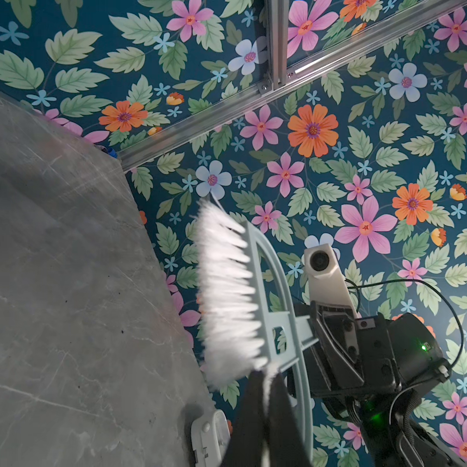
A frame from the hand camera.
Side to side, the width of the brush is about 0.9 inches.
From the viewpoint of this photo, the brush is 3.8 inches away.
